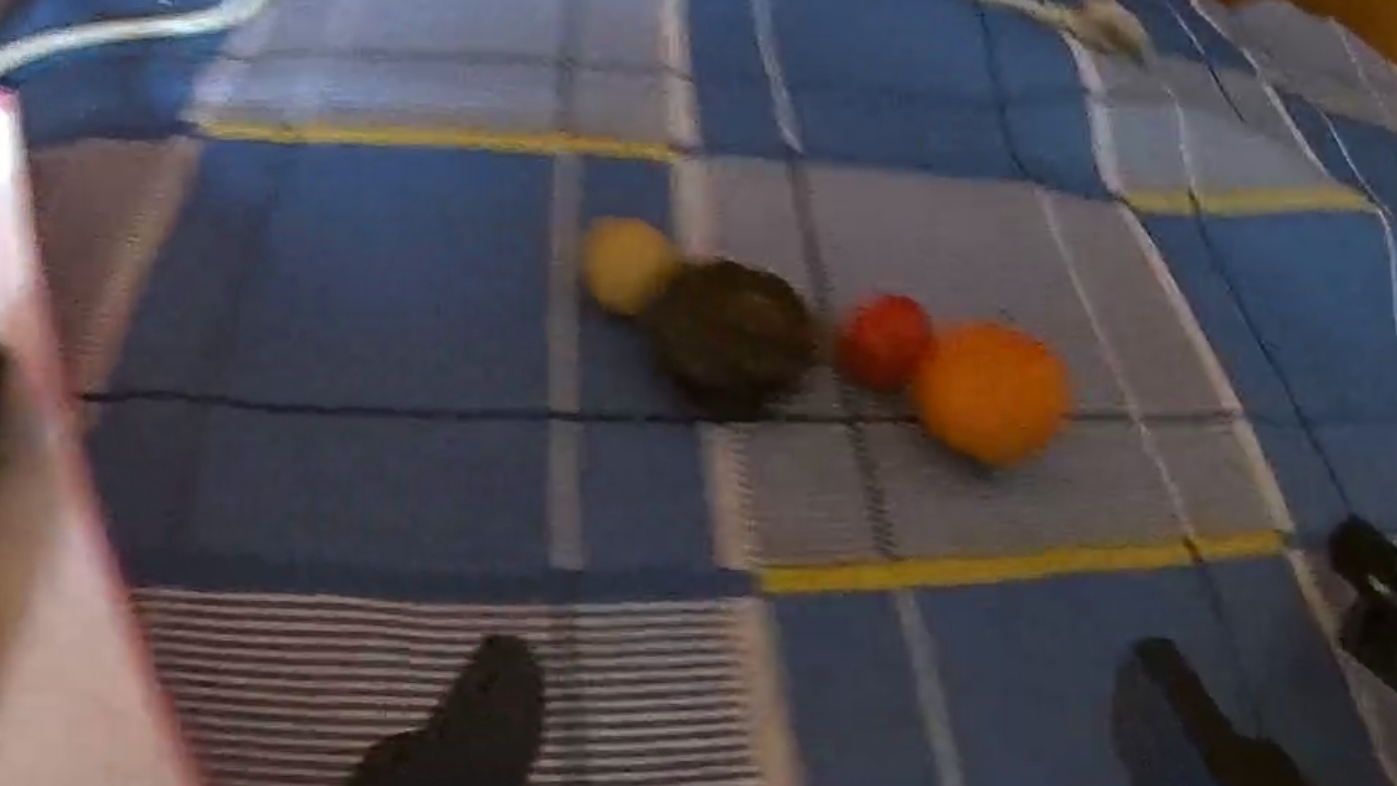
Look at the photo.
Question: With the gripper opened to 2 cm, will the orange at (992, 388) fit between the fingers? Yes or no?
Answer: no

